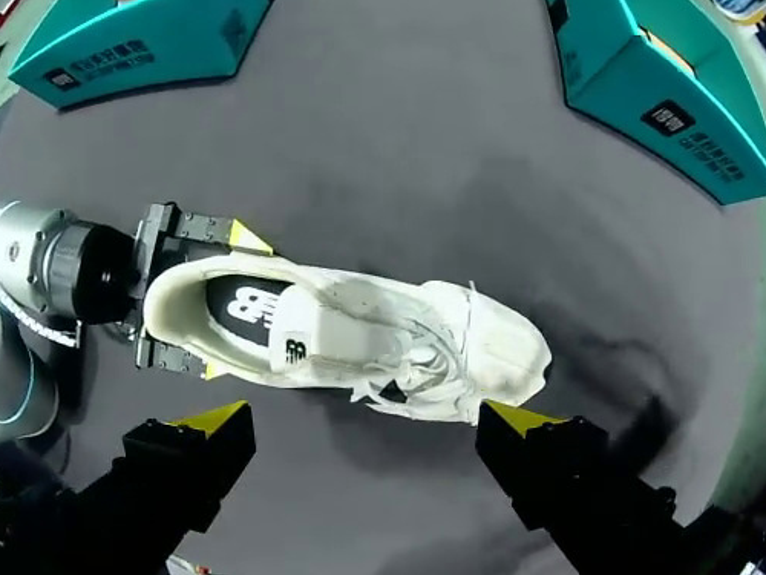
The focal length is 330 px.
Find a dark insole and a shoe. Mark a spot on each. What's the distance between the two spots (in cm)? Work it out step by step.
Dark insole: pixel (248, 302), depth ≈ 23.1 cm
Shoe: pixel (359, 335), depth ≈ 18.3 cm
Difference in the image plane ≈ 8.5 cm
Depth difference = 23.1 - 18.3 = 4.8 cm
Distance = √(difference in the image plane² + depth difference²) = √(8.5² + 4.8²) = 9.8 cm
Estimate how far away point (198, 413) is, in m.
0.272
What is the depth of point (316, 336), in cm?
17.9
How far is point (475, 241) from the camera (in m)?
0.269
